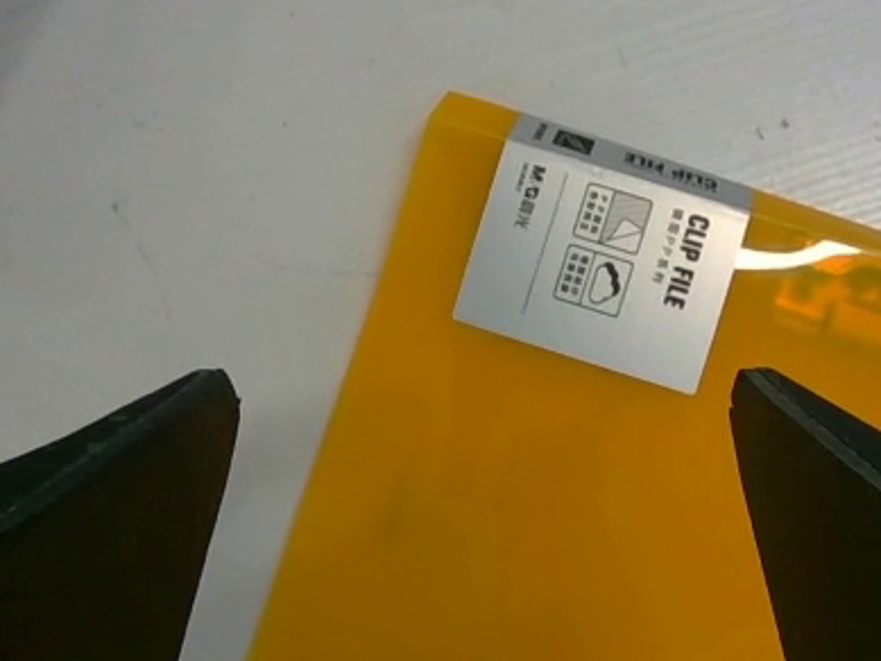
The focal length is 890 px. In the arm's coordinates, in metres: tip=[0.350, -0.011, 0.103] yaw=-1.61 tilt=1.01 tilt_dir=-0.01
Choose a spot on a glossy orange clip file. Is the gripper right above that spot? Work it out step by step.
Glossy orange clip file: pixel (519, 623)
Spot straight below the gripper: (513, 393)
Offset right in the image ≈ 0.002 m
Offset up in the image ≈ -0.064 m
Image right, in the arm's axes = (cos(yaw), sin(yaw)) = (cos(-1.61), sin(-1.61)) = (-0.039, -0.999)
Image up, in the arm's axes = (-sin(yaw), cos(yaw)) = (0.999, -0.039)
Move = offset right · image right + offset up · image up = 0.002 · (-0.039, -0.999) + (-0.064) · (0.999, -0.039) = (-0.064, 0.000) m
New position = tip + move = (0.350, -0.011) + (-0.064, 0.000) = (0.286, -0.011) m
Length of the move = √((-0.064)² + 0.000²) = 0.064 m
Lined up (within 0.02 m)? 0.064 ≥ 0.02, so no
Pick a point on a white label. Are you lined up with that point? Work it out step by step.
White label: pixel (605, 250)
Spot straight below the gripper: (513, 393)
Offset right in the image ≈ 0.025 m
Offset up in the image ≈ 0.039 m
Image right, in the arm's axes = (cos(yaw), sin(yaw)) = (cos(-1.61), sin(-1.61)) = (-0.039, -0.999)
Image up, in the arm's axes = (-sin(yaw), cos(yaw)) = (0.999, -0.039)
Move = offset right · image right + offset up · image up = 0.025 · (-0.039, -0.999) + 0.039 · (0.999, -0.039) = (0.038, -0.026) m
New position = tip + move = (0.350, -0.011) + (0.038, -0.026) = (0.388, -0.037) m
Length of the move = √(0.038² + (-0.026)²) = 0.046 m
Lined up (within 0.02 m)? 0.046 ≥ 0.02, so no
